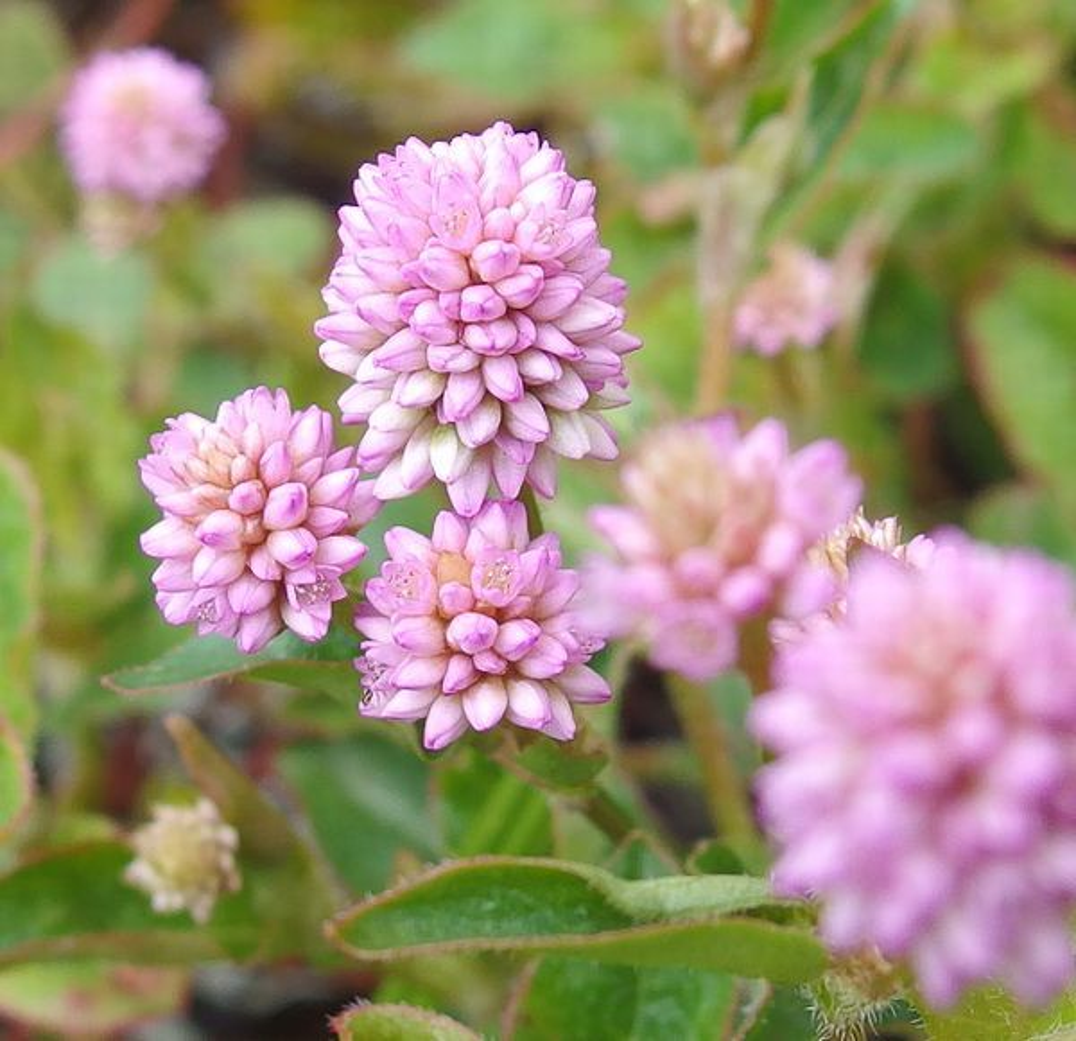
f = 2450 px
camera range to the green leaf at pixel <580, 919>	7.3 cm
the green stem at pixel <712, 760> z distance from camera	9.7 cm
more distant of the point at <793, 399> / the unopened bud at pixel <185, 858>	the point at <793, 399>
